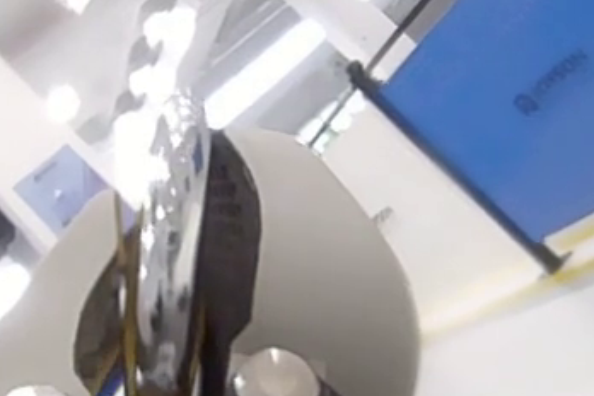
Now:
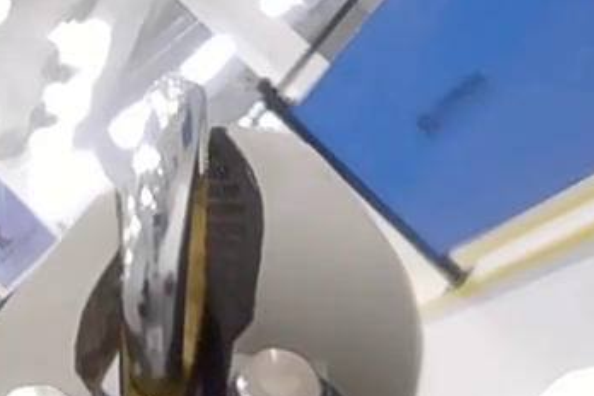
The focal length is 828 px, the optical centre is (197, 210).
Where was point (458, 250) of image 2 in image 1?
[554, 236]
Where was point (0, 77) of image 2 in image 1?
[89, 62]
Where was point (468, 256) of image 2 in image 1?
[565, 243]
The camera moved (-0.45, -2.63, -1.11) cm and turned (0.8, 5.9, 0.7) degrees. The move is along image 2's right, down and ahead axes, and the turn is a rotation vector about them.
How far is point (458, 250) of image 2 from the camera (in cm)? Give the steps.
Match in image 1: (554, 236)
Lens distortion: small
Corrected for the turn = (554, 236) rotated by (-0.8, -5.9, -0.7) degrees = (457, 243)
Parallax in y = 243 - 250 = -7 px, too small to triangulate
Estimated depth ≈ 339.9 cm
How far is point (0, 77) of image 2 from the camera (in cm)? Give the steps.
Match in image 1: (89, 62)
Lens distortion: small
Corrected for the turn = (89, 62) rotated by (-0.8, -5.9, -0.7) degrees = (-1, 73)
Parallax in y = 73 - 77 = -4 px, too small to triangulate
Estimated depth ≈ 614.0 cm
